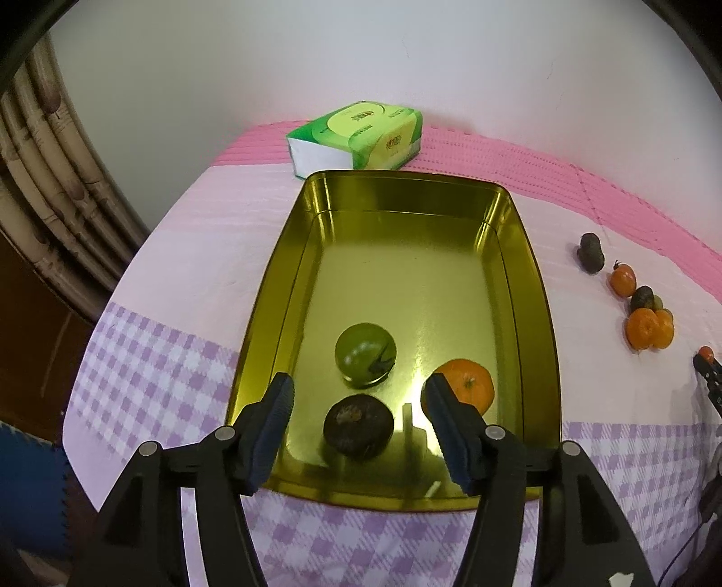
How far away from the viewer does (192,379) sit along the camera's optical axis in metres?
0.183

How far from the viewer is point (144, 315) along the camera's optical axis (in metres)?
0.219

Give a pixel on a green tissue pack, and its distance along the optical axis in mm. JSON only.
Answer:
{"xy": [361, 136], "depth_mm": 231}

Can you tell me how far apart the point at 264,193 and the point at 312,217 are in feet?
0.327

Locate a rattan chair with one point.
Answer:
[50, 190]

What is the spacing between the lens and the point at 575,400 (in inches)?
6.12

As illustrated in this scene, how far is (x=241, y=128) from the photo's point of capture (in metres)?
0.430

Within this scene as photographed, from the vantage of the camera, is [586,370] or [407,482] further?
[586,370]

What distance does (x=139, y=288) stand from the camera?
238 millimetres

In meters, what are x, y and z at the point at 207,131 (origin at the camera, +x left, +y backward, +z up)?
(0.323, -0.442, 0.374)

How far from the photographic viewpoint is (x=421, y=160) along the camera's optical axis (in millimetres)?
311

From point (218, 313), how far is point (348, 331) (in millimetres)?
122

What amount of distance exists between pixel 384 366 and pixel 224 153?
0.431 meters

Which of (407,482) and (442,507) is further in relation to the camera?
(407,482)

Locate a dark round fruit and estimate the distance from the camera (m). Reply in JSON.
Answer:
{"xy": [358, 425], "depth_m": 0.139}

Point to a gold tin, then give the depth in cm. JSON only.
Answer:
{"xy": [533, 289], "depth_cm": 16.2}

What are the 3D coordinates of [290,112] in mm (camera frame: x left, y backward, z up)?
(121, -393, 341)

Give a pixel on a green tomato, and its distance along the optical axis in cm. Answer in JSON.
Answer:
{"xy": [364, 355], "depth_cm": 15.6}

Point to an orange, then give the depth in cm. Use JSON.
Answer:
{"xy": [469, 386], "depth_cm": 14.1}

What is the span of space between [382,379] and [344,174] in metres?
0.170

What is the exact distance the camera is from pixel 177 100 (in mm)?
365

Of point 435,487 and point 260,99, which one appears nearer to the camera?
point 435,487

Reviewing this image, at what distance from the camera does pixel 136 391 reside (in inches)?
7.11
